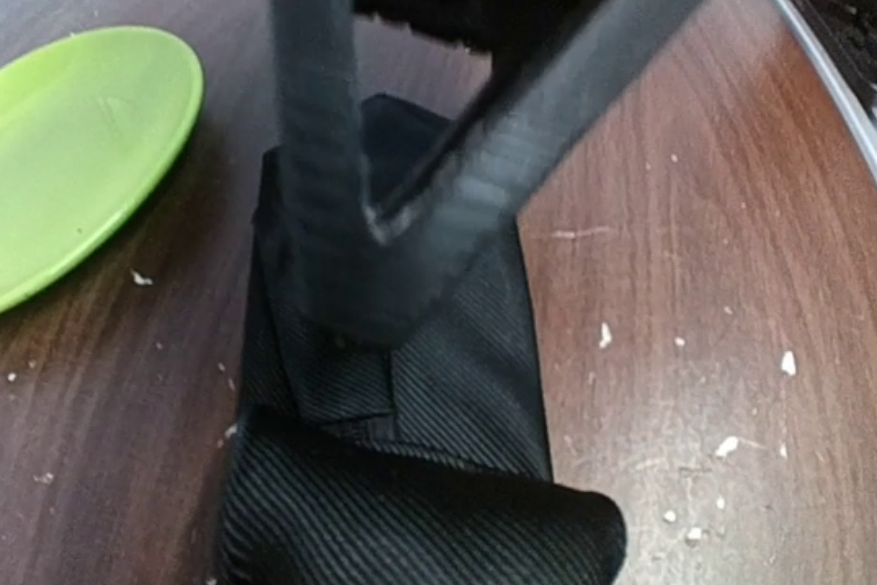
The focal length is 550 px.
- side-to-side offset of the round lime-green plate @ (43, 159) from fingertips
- left 14.4 cm
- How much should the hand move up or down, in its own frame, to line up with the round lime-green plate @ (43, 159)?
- up 5.0 cm
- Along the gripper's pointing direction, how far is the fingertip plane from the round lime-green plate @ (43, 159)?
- 11.2 cm
